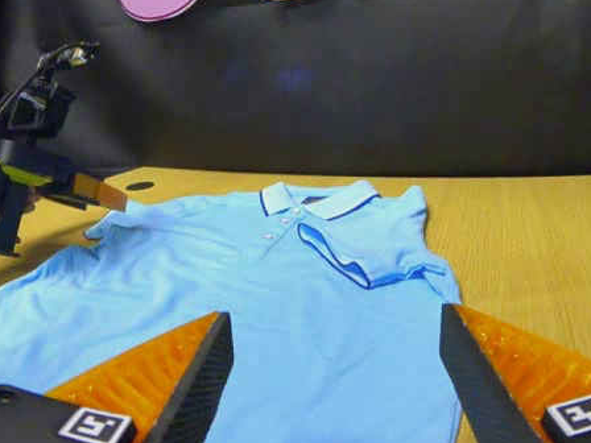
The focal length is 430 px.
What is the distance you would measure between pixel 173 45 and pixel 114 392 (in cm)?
76.3

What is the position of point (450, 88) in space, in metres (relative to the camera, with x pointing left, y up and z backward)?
(-0.239, 0.225, -0.585)

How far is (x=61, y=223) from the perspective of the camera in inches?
22.01

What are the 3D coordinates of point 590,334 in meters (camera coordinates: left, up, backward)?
(-0.214, -0.112, -0.254)

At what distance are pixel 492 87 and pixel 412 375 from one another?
0.506 m

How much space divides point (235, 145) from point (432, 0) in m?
0.453

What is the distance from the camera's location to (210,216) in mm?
555

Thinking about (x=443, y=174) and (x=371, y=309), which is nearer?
(x=371, y=309)

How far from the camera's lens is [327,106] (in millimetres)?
672

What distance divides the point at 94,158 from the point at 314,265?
0.727 meters

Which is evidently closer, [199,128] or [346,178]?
[346,178]

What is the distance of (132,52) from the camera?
74.5cm

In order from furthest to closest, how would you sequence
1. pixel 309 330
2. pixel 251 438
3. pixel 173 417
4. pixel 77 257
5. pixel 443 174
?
pixel 443 174
pixel 77 257
pixel 309 330
pixel 251 438
pixel 173 417

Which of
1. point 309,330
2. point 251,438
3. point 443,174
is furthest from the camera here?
point 443,174

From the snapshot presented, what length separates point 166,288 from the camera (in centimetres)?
39.2

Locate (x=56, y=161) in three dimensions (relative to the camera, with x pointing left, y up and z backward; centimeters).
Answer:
(23.4, 5.3, -36.1)

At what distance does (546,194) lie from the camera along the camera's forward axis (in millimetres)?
490

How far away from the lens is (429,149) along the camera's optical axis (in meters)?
0.648

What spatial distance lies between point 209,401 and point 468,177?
0.627m

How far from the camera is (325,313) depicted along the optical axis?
34.3 centimetres

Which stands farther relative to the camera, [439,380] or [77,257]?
[77,257]

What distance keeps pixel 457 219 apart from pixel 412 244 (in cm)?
11.2

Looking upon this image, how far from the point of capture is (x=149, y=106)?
790 mm
